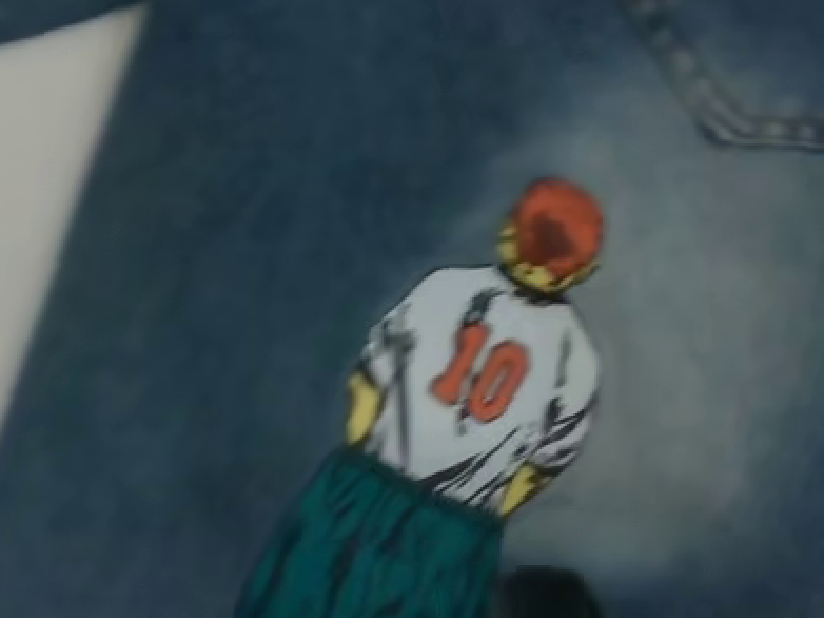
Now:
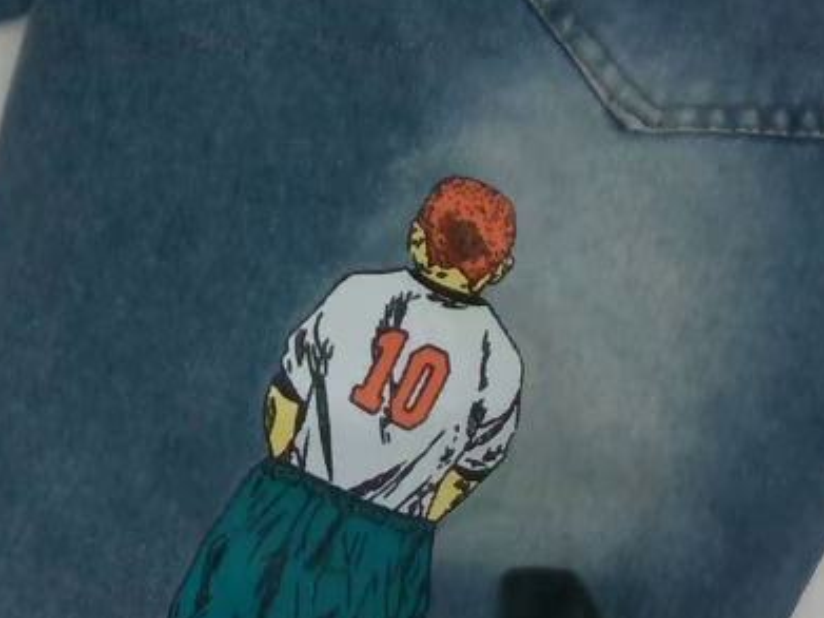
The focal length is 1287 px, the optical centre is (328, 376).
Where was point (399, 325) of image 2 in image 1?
[482, 320]
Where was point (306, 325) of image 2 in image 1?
[392, 315]
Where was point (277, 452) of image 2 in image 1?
[355, 438]
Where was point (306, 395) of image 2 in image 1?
[387, 384]
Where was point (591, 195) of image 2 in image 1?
[678, 203]
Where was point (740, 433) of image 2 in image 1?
[813, 445]
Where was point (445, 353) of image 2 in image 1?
[526, 349]
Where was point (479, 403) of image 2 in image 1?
[556, 401]
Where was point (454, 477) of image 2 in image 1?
[527, 472]
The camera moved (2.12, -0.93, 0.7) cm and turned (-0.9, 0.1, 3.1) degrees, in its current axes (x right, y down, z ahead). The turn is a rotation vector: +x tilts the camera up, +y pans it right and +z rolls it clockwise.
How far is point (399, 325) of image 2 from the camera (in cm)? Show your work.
In image 1: (482, 320)
Lens distortion: small
Without the rotation = (482, 320) rotated by (0.9, -0.1, -3.1) degrees = (476, 292)
Shift in x = 476 - 399 = 77 px
Pixels from centre = 476 - 328 = 148 px
Depth = (focal length * move right - pixels from centre * move ahead) / shift = (1287 * 2.12 - 148 * 0.7) / 77 = (2728.44 - 103.6) / 77 = 2624.84 / 77 = 34.1 cm
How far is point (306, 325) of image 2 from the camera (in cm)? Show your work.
In image 1: (392, 315)
Lens distortion: small
Without the rotation = (392, 315) rotated by (0.9, -0.1, -3.1) degrees = (386, 291)
Shift in x = 386 - 306 = 80 px
Pixels from centre = 386 - 328 = 58 px
Depth = (focal length * move right - pixels from centre * move ahead) / shift = (1287 * 2.12 - 58 * 0.7) / 80 = (2728.44 - 40.6) / 80 = 2687.84 / 80 = 33.6 cm
